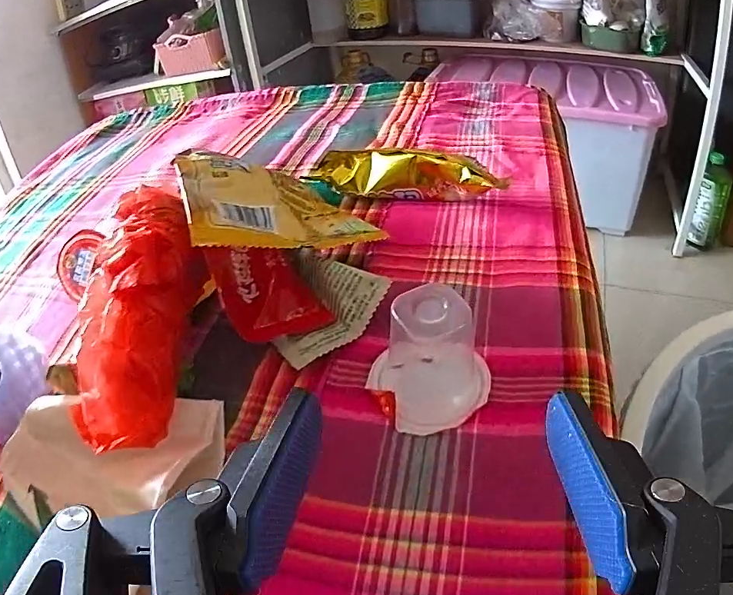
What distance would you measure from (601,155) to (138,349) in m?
0.948

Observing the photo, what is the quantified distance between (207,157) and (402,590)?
0.642ft

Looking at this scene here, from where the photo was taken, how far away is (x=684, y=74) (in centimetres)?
88.8

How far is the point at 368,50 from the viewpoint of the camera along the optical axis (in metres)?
1.208

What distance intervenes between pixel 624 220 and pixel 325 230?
0.940 metres

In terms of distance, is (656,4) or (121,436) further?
(656,4)

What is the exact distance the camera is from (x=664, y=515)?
6.2 cm

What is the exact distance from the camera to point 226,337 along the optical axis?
21.9cm

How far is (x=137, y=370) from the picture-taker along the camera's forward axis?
0.471 feet

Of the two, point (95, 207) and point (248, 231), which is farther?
point (95, 207)

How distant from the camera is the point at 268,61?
3.430 feet

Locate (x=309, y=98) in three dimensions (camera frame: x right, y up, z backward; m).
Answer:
(-0.062, 0.202, -0.452)

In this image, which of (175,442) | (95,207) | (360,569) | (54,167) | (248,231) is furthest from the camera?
(54,167)

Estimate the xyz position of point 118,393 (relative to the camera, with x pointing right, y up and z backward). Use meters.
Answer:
(-0.082, -0.032, -0.138)

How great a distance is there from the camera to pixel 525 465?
5.86 inches

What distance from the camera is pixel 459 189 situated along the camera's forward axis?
0.851ft

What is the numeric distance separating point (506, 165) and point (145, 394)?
0.255 meters

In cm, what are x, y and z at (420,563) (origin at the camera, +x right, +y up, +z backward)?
(1.4, -8.3, -13.1)

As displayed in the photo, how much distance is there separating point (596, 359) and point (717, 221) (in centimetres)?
97.1

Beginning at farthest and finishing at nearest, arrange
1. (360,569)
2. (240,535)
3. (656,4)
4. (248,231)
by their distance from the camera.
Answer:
(656,4)
(248,231)
(360,569)
(240,535)

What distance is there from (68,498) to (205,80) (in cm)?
118.6

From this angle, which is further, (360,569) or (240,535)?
(360,569)

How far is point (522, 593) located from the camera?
116 millimetres
